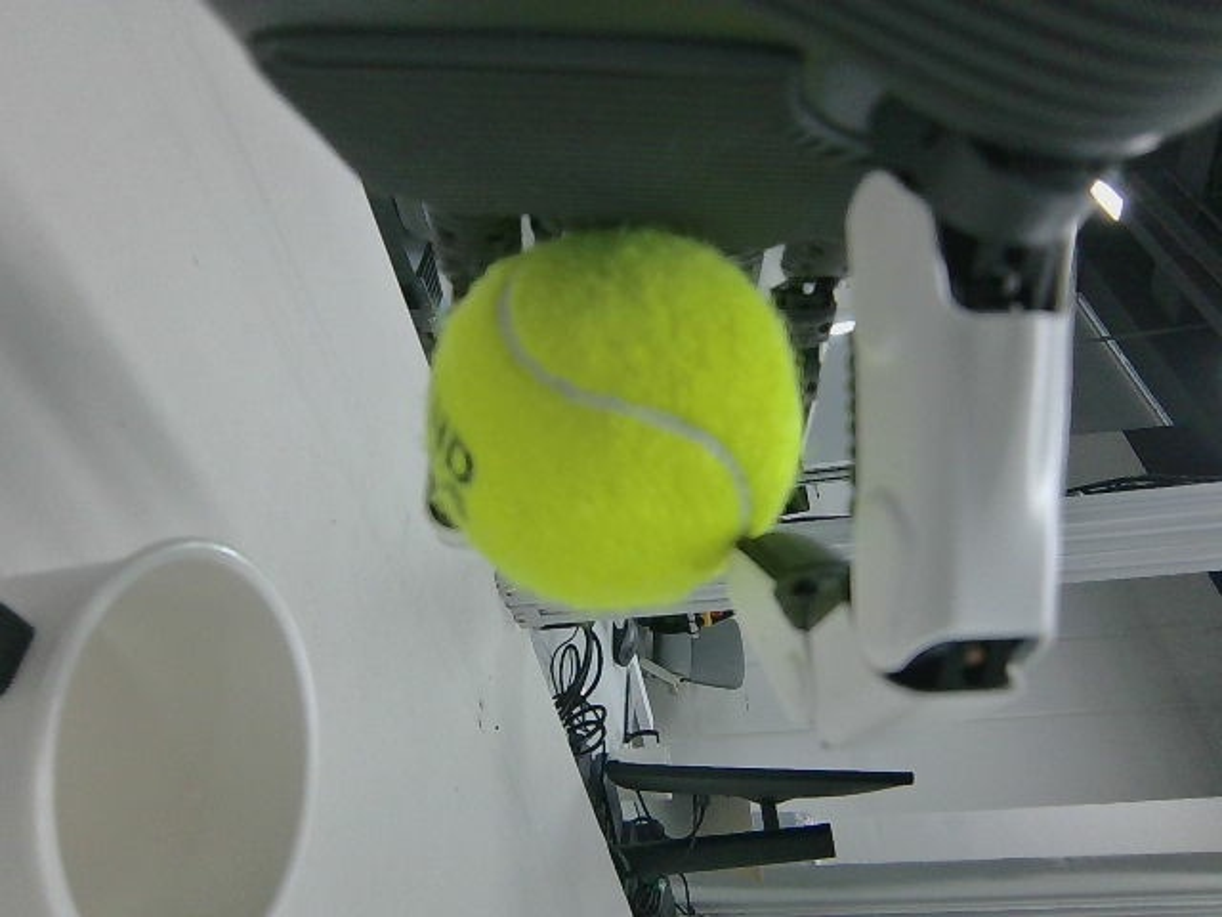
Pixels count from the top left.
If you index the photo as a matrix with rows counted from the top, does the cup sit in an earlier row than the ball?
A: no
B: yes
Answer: A
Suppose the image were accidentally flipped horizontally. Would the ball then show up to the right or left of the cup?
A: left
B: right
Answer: A
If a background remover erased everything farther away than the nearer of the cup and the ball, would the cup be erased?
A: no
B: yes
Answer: B
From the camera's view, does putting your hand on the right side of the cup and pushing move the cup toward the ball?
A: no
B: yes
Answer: A
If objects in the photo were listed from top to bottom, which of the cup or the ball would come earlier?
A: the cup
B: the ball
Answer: B
